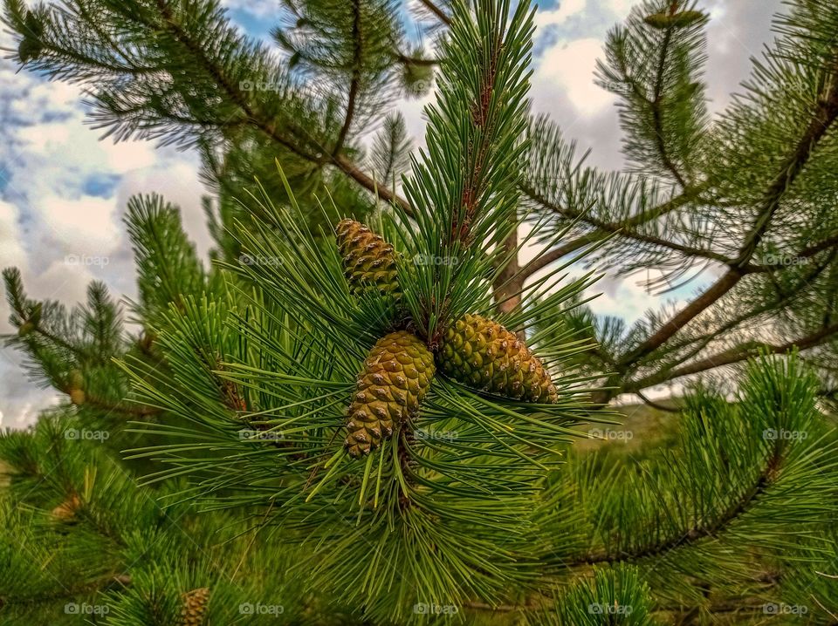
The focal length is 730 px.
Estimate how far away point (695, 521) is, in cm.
62.1
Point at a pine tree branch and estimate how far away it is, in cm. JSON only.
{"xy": [697, 528], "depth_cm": 62.1}
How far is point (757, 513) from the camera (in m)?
0.576
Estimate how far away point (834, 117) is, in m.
0.708
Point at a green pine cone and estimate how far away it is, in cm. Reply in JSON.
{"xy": [388, 390], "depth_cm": 37.9}
